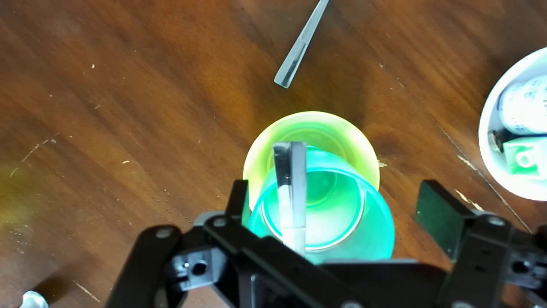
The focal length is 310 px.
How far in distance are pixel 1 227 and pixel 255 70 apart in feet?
1.072

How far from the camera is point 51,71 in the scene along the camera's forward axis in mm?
311

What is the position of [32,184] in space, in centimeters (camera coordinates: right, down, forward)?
(-25.9, 3.0, 33.4)

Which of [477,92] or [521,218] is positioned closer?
[477,92]

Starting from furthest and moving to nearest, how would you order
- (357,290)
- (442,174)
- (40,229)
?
(40,229)
(442,174)
(357,290)

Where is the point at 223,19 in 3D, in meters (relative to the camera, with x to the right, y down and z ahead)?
(-0.050, -0.130, 0.299)

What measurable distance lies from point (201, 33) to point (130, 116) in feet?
0.361

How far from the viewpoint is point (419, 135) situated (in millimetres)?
316

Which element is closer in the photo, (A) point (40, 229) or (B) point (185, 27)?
(B) point (185, 27)

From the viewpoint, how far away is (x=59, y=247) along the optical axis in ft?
1.140

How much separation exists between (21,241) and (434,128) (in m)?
0.459

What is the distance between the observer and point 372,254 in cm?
21.2

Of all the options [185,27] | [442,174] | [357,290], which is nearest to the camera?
[357,290]

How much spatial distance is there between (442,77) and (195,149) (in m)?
0.256

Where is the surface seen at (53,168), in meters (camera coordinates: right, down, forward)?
(-0.235, 0.013, 0.331)

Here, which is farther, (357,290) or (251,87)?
(251,87)

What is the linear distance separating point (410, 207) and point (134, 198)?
0.963ft

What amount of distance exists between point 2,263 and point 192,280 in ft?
1.226

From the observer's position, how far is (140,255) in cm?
9.6

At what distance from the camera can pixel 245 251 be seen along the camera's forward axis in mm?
92

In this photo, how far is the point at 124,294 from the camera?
81 mm

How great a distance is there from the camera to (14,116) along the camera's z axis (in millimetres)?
321

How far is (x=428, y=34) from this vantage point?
298 mm
